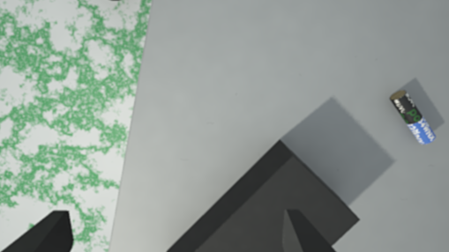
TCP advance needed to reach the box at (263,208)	7 inches.
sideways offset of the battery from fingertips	Right: 9 inches.
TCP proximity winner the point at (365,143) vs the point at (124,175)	The point at (124,175).
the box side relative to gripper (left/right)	Right.
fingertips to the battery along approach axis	9 inches.
